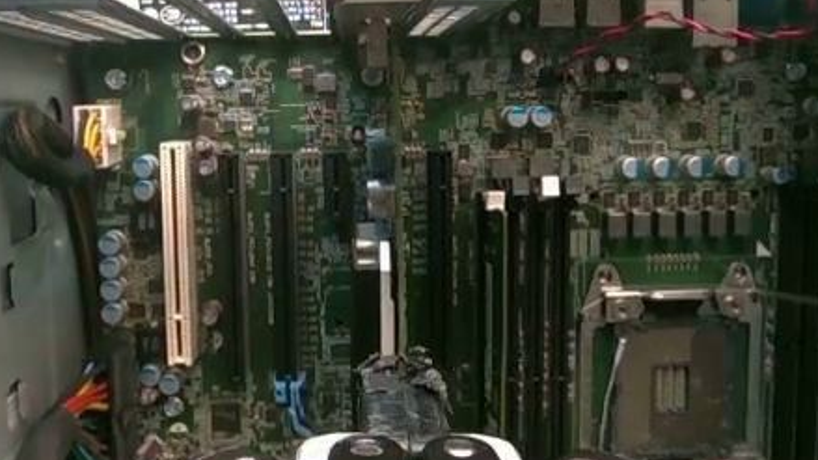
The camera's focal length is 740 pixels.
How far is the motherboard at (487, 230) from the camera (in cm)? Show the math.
Physical size: about 27.4 cm
Edges: (104, 227), (782, 234)
Size in pixels = sqrt((782 - 104)^2 + (234 - 227)^2) = 678 px
Distance from the camera = focal length * physical size / size in pixels = 740 * 27.4 / 678 = 29.9 cm
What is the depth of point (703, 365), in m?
0.30
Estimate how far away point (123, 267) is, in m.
0.29
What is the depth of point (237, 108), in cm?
28.8
